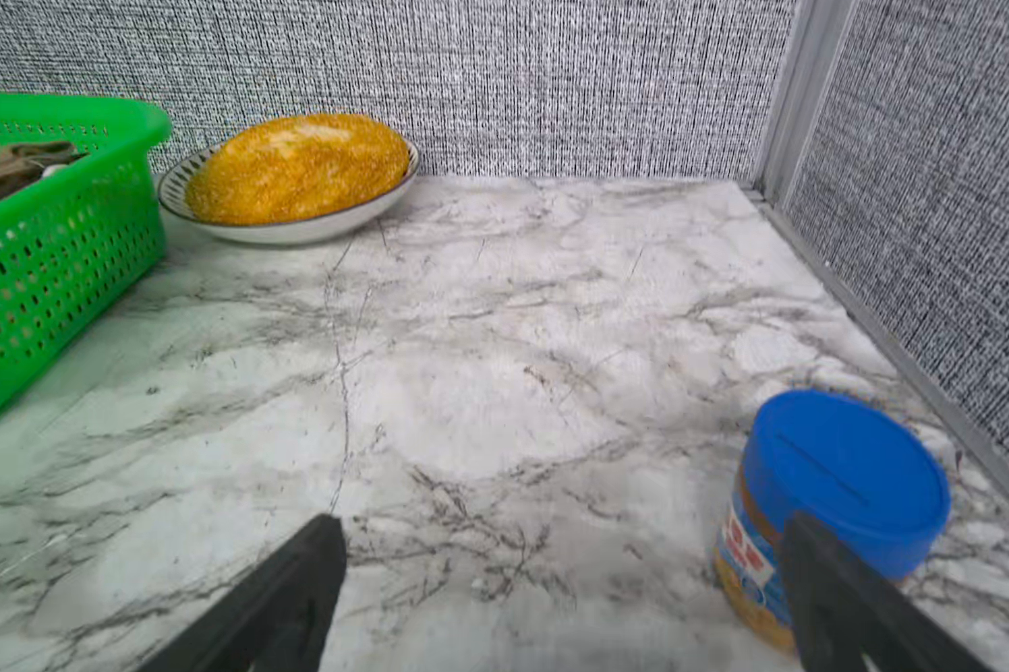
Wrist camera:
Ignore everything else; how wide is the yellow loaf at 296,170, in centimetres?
around 7.7 centimetres

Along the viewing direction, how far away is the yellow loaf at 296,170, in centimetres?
around 34.8 centimetres

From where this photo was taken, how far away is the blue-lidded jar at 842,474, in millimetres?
around 152 millimetres

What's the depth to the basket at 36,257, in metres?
around 0.244 metres

